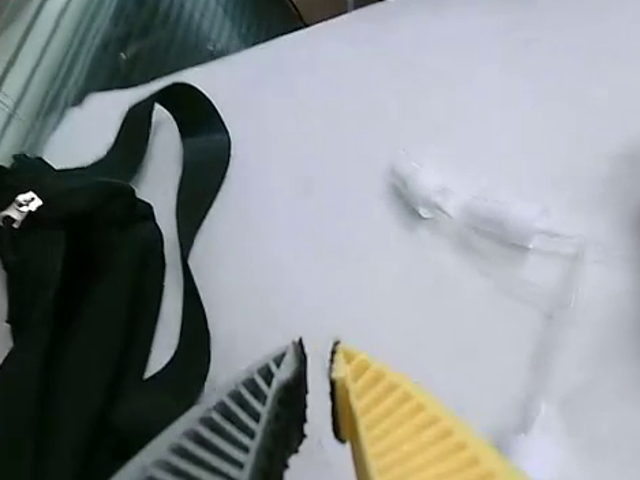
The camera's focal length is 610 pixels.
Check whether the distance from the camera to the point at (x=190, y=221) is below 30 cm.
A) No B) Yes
A
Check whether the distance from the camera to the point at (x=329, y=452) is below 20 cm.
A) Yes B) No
B
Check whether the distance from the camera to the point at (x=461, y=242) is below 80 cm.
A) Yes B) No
A
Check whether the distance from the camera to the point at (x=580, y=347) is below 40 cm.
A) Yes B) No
A
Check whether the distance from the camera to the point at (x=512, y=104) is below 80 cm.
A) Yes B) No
A
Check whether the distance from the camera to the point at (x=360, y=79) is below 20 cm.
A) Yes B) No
B
